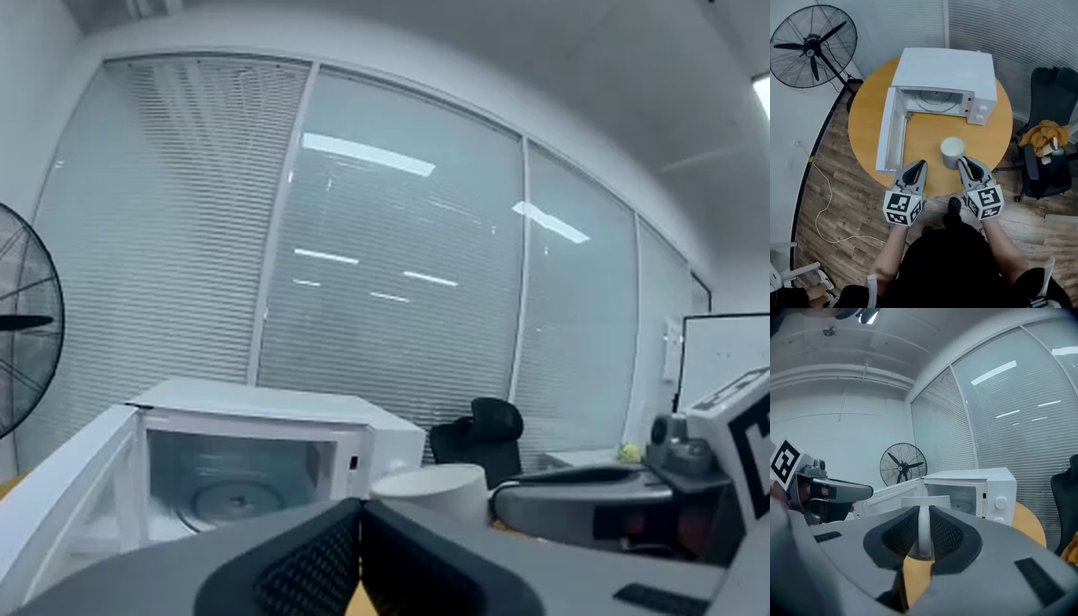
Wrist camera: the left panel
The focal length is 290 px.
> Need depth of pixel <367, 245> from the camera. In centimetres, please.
110.5 centimetres
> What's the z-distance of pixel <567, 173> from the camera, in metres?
1.579 metres
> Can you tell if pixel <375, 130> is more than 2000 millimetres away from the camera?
no
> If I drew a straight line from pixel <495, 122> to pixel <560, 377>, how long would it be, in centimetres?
136.5 centimetres
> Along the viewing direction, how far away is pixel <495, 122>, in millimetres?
1428 millimetres
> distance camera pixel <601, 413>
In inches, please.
56.4 inches
